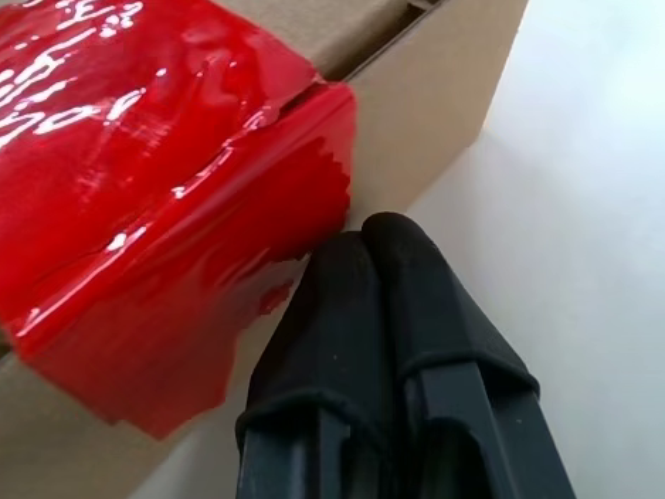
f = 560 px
(1) The spot at (87, 0) from the tape seen at (111, 194), distance in inches?
Solution: 1.4 in
(2) The spot at (241, 0) from the spot at (660, 496), distance in inches?
Solution: 4.2 in
(3) The spot at (591, 88) from the spot at (370, 61), distance in inches?
Solution: 3.9 in
(4) The spot at (118, 460) from the spot at (525, 163), distance in inches?
Solution: 4.2 in
(5) Of the tape seen at (111, 194) and the spot at (591, 88), which has the smaller depth?
Solution: The tape seen at (111, 194)
(6) I'd like the distance from the camera to the spot at (370, 61). (in inches)
Solution: 2.8 in
(7) What's the camera's distance to the spot at (525, 163) in inches?
Solution: 5.3 in
(8) Camera distance of the spot at (660, 496) in inches?
Solution: 3.9 in
